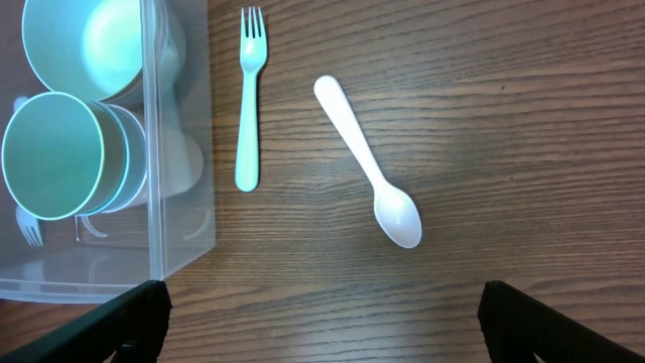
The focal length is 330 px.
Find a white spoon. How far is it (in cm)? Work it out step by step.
Pixel: (395, 208)
Opposite edges: (327, 76), (413, 246)
Apparent size = √((413 - 327)² + (246 - 76)²) = 191 px
Physical size ≈ 15.8 cm
Depth = focal length × physical size / apparent size = 330 × 15.8 / 191 = 27.3 cm
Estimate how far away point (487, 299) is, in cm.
9.2
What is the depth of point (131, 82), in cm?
24.7
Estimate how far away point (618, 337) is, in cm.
24.8
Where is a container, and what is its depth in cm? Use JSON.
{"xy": [106, 251], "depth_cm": 32.9}
